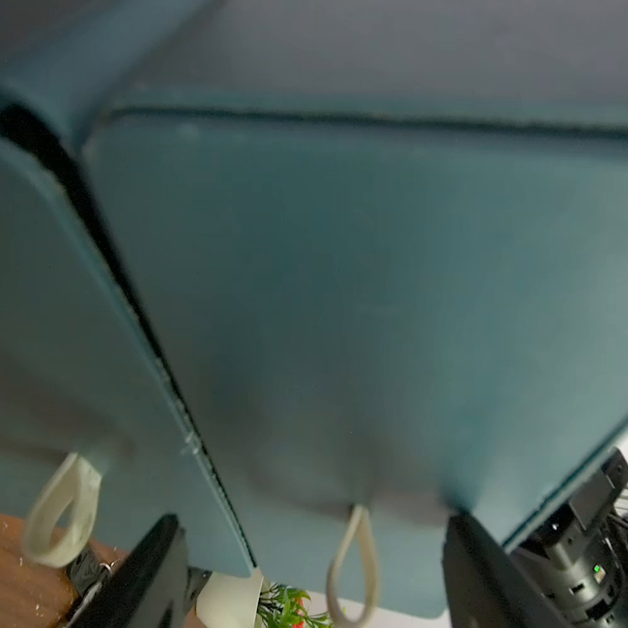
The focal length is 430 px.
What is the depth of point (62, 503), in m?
0.107
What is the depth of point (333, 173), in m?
0.043
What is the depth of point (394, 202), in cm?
4.4
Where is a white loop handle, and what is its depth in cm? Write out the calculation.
Position in the image: (74, 487)
Opposite edges: (38, 498), (92, 529)
Size in the image = √((92 − 38)² + (529 − 498)²) = 62 px
Actual size ≈ 1.6 cm
Depth = focal length × actual size / size in the image = 430 × 1.6 / 62 = 11.1 cm
